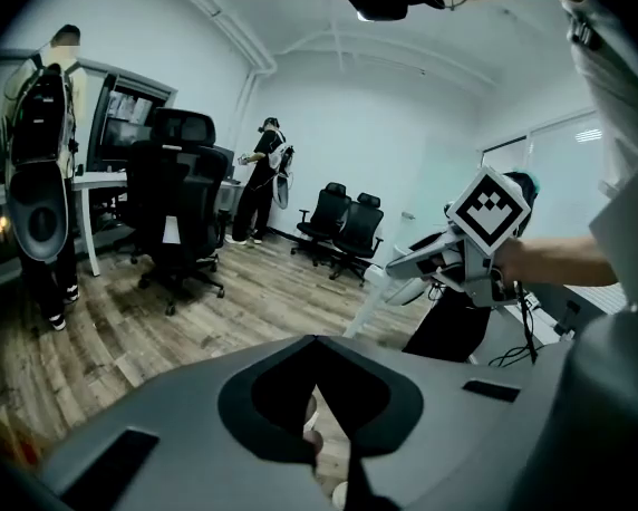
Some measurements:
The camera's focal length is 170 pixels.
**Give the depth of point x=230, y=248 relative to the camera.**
1981 mm.

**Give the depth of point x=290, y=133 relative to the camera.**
2378 mm.

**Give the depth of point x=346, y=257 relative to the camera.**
2427 mm.

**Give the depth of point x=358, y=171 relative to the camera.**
2365 mm.

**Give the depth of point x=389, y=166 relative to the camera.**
2237 mm.

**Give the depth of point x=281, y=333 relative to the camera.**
1077 mm.

